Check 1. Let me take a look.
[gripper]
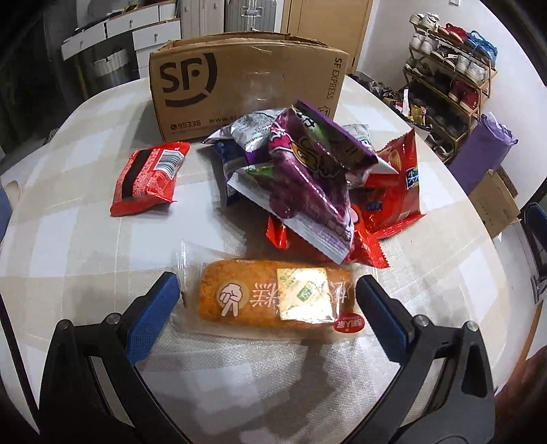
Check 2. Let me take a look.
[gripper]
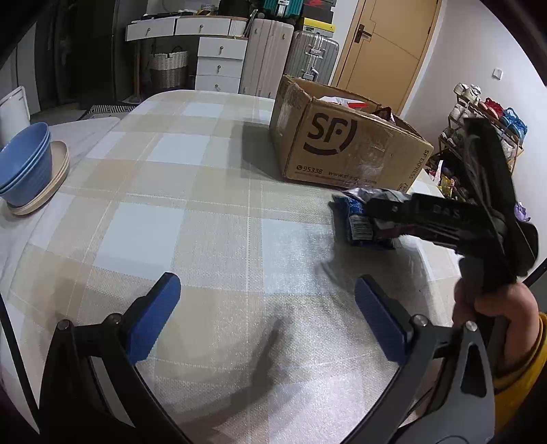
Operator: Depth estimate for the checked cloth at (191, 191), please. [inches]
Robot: 7.8
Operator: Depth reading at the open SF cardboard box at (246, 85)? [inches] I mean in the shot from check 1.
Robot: 6.8
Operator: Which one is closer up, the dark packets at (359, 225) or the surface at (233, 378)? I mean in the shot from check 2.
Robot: surface at (233, 378)
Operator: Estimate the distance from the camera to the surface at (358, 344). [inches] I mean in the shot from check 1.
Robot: 4.3
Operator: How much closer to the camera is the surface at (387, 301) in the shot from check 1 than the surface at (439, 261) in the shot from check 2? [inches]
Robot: 4.9
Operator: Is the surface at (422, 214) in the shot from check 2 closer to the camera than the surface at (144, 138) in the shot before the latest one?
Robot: Yep.
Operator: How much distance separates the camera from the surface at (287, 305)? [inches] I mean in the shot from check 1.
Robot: 3.9
